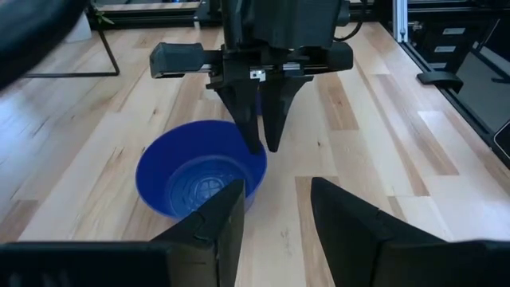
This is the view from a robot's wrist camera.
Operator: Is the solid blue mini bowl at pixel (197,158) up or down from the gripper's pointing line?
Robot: down
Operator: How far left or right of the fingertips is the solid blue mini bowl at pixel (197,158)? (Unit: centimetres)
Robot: 7.6 centimetres to the left
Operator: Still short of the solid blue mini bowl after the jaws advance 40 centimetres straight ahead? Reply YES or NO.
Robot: NO
